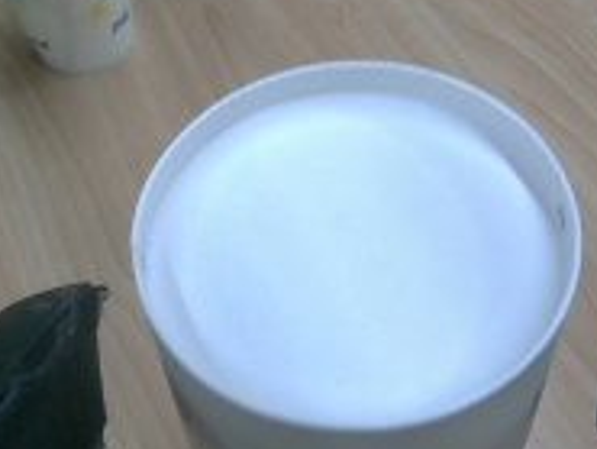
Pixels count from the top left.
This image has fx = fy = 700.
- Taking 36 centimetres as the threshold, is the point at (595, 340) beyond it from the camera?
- no
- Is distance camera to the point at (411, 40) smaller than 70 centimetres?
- yes
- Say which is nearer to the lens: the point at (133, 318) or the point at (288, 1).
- Closer: the point at (133, 318)
